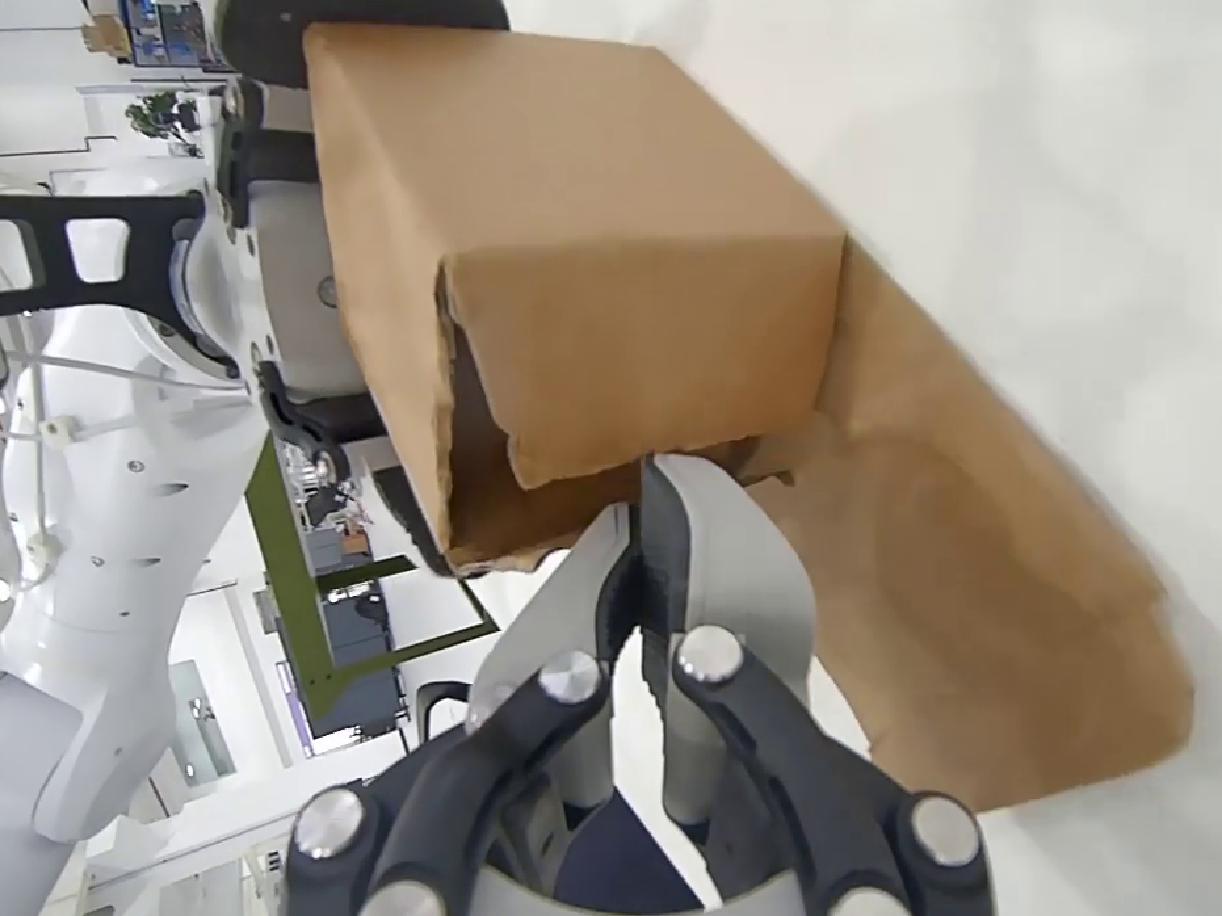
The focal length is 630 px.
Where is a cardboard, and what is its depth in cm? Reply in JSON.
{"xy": [580, 273], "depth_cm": 9.4}
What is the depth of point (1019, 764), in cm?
11.1
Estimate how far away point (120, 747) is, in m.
0.344
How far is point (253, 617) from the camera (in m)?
5.405
